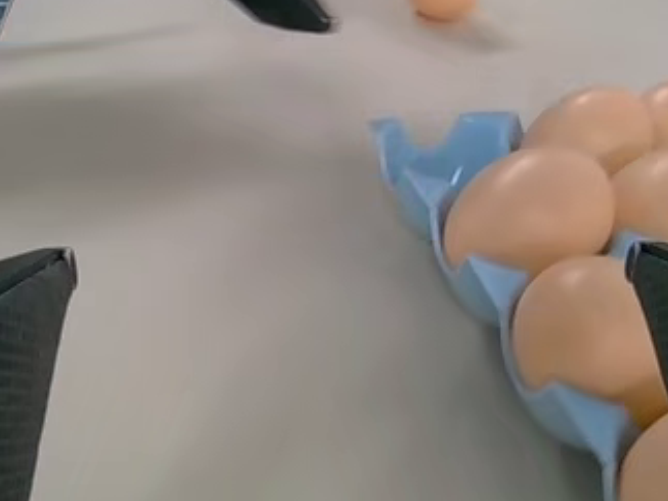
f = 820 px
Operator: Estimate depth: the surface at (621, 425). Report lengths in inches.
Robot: 7.3 inches
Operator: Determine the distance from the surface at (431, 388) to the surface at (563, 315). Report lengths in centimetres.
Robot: 4.7 centimetres
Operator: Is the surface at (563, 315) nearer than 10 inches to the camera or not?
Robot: Yep
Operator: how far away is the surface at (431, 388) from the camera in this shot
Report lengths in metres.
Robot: 0.229 metres
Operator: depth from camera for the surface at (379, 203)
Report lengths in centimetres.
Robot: 29.9 centimetres
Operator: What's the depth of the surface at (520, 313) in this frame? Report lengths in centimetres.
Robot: 20.8 centimetres
